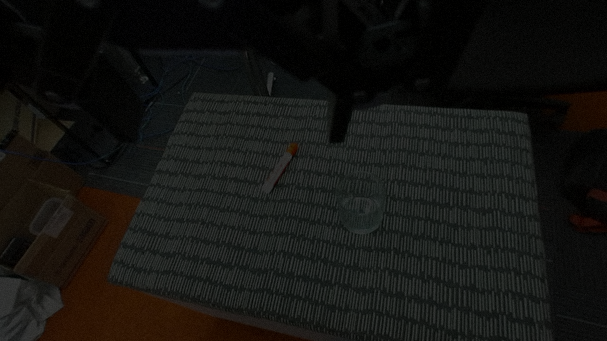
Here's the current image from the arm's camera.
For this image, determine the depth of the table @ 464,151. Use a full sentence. The scene depth at the table @ 464,151 is 67 centimeters.
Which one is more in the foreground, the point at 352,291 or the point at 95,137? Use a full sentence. Of the point at 352,291 and the point at 95,137, nearest the camera position is the point at 352,291.
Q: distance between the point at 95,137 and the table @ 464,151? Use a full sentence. The distance of the point at 95,137 from the table @ 464,151 is about 165 centimeters.
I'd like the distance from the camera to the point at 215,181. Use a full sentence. The range from the camera to the point at 215,181 is 73 centimeters.
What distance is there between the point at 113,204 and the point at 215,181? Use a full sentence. The distance separating the point at 113,204 and the point at 215,181 is roughly 90 centimeters.
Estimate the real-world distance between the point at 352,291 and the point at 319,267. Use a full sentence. The 3D distance between the point at 352,291 and the point at 319,267 comes to 7 centimeters.
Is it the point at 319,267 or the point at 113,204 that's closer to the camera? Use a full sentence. The point at 319,267 and the point at 113,204 differ in depth, and the closer of them is the point at 319,267.
